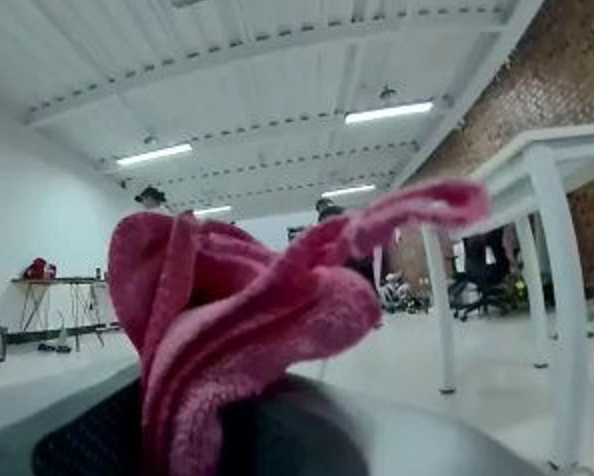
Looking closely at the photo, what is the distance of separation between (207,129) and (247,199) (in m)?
3.20

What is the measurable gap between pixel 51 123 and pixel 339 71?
378.8 centimetres

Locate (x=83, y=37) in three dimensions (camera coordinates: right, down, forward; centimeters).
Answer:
(-182.0, -190.1, 193.8)

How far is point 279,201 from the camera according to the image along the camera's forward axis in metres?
7.26

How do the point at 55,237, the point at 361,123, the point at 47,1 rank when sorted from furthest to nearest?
the point at 361,123 > the point at 55,237 > the point at 47,1

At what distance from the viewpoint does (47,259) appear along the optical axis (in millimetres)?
2885

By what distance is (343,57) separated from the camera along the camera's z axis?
3236 millimetres

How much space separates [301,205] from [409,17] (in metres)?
4.89

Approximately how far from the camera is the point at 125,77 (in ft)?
8.68

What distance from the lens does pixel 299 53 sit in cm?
303.5

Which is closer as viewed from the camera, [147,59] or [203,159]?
[147,59]

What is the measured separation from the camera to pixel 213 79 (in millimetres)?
3104

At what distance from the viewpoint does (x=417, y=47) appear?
3.28 meters

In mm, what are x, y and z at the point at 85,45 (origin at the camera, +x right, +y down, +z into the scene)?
(-1872, -1886, 2040)

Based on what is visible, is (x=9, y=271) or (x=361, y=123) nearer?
(x=9, y=271)

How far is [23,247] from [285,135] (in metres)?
3.91

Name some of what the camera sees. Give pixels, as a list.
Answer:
- cloth (215, 317)

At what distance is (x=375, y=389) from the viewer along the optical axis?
1.49m
